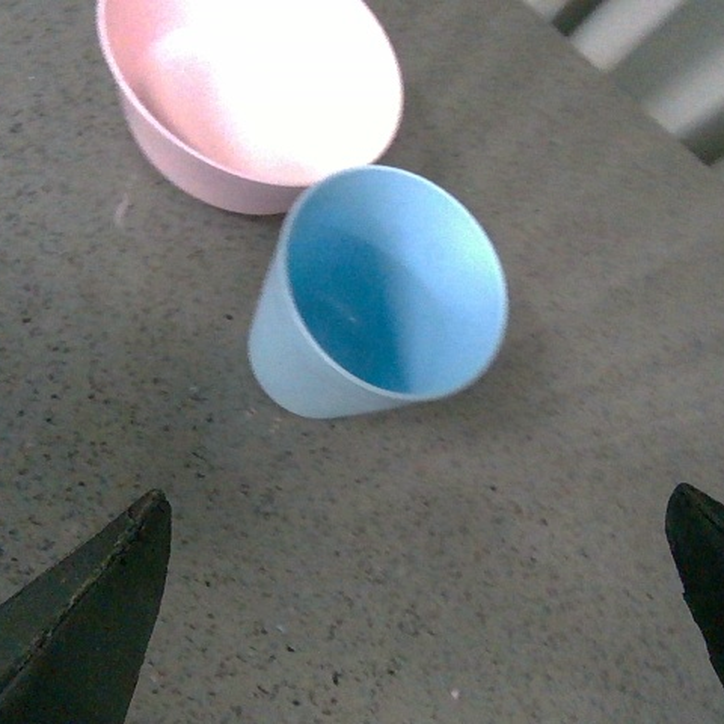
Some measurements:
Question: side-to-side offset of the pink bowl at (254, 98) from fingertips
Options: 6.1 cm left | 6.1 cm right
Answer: 6.1 cm left

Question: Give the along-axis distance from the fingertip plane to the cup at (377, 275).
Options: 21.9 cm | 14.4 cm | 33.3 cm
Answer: 14.4 cm

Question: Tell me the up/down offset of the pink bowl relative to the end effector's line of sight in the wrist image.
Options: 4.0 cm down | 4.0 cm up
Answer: 4.0 cm up

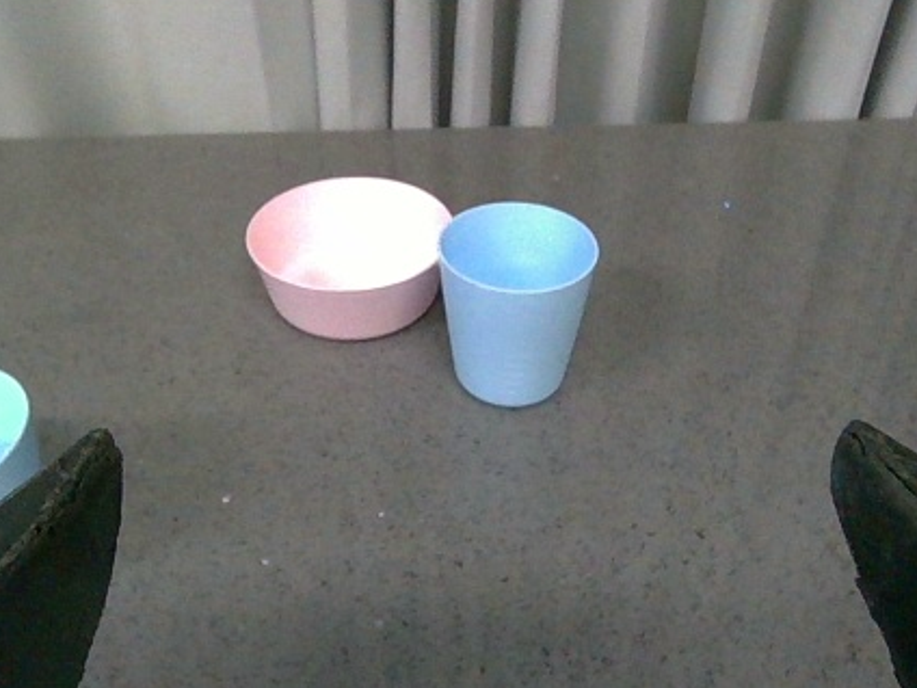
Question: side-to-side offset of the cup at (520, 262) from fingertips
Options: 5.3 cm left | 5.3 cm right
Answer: 5.3 cm right

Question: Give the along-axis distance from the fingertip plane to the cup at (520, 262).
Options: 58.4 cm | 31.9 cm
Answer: 31.9 cm

